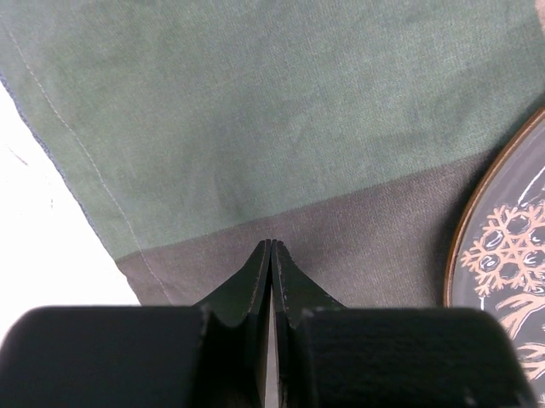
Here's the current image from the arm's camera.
What is the distance between the camera and the spot at pixel x=530, y=157? -> 11.4 cm.
Which sits closer to the camera, the spot at pixel x=67, y=199 or the spot at pixel x=371, y=79, in this frame? -> The spot at pixel x=371, y=79.
Find the real distance, not the image one, between the spot at pixel x=371, y=79 and the spot at pixel x=383, y=61. -> 0.7 cm.
camera to the spot at pixel x=515, y=138 distance pls -> 11.2 cm.
What is the depth value of the spot at pixel x=180, y=283? -> 18.9 cm.
Work out how far the spot at pixel x=180, y=283 is from the spot at pixel x=67, y=199. -> 8.2 cm.
Can you tell how far the spot at pixel x=383, y=61 is from the camera? -> 12.2 cm.
Work out how far the spot at pixel x=508, y=235 is from the camera's viewpoint. -> 12.6 cm.
